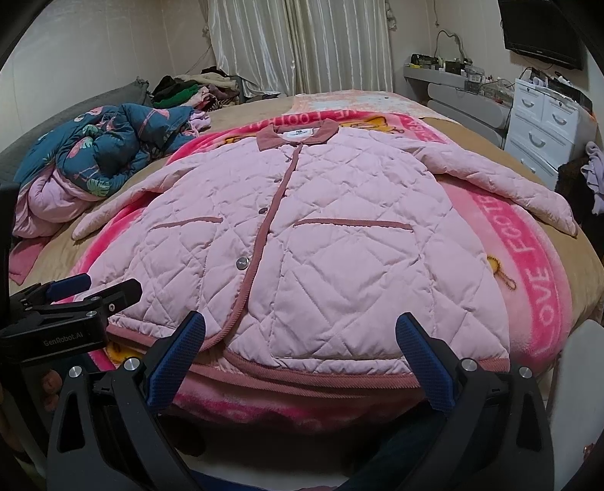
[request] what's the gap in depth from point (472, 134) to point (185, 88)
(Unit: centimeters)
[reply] Approx. 107.4 cm
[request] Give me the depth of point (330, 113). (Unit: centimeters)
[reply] Approx. 75.2 cm
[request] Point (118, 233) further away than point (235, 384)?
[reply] Yes
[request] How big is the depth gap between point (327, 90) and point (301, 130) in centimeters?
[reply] Approx. 176.1 cm
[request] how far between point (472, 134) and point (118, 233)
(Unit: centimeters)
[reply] Approx. 115.0 cm
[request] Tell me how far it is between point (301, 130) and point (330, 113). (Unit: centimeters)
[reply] Approx. 19.5 cm
